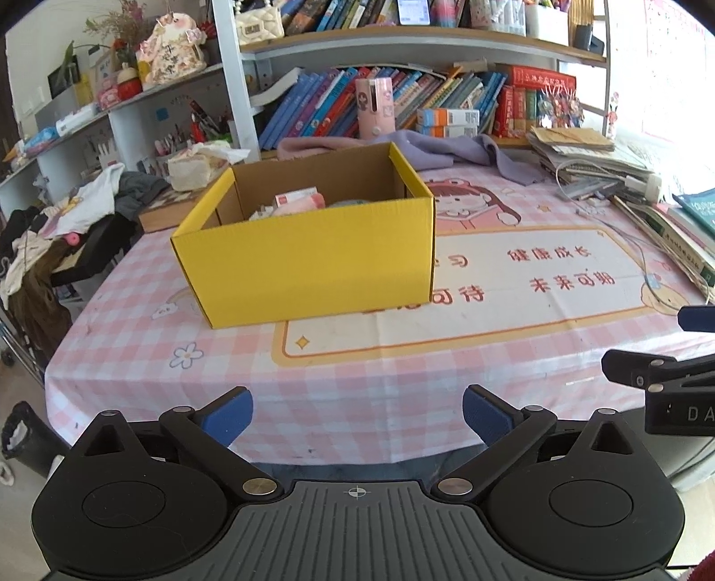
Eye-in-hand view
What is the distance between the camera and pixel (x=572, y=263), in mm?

375

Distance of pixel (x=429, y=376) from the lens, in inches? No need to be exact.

11

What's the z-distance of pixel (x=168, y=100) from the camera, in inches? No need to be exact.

32

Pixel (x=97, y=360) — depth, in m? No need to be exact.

0.32

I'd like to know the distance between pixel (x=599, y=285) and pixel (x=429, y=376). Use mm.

263

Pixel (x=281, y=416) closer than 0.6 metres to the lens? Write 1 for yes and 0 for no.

1

